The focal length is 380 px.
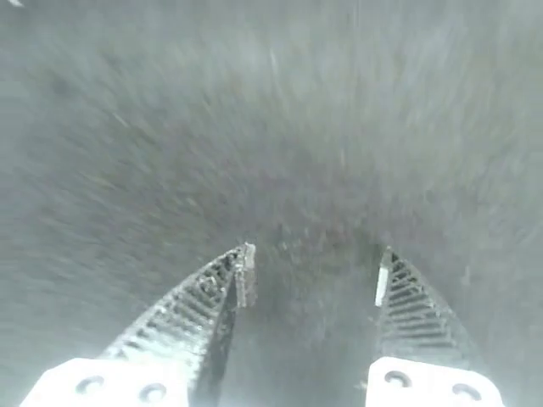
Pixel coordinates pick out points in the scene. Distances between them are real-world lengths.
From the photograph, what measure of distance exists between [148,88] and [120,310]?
0.271 ft

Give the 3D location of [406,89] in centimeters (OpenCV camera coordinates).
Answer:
(4.8, -3.7, 13.3)

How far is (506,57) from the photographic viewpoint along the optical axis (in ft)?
0.43

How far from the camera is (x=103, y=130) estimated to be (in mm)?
144

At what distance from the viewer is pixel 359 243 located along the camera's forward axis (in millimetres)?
133

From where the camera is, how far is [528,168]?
0.13 m

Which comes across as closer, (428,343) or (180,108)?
(428,343)

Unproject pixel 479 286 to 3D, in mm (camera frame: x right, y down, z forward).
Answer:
(72, 30, 132)

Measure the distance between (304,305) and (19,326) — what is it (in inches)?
4.35

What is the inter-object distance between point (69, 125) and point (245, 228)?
77 mm

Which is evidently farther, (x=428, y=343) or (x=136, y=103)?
(x=136, y=103)

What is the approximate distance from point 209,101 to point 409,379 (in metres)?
0.11

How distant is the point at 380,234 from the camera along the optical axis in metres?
0.13

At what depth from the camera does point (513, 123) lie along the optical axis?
130 mm

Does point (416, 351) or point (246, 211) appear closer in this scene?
point (416, 351)

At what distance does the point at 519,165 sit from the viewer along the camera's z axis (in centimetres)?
13.0

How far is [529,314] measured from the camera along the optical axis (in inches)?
5.11

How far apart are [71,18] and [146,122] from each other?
48mm

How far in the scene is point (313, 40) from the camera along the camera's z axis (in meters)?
0.14

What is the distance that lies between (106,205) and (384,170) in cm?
10.2

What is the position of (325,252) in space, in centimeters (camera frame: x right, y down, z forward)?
(2.0, 1.9, 13.4)
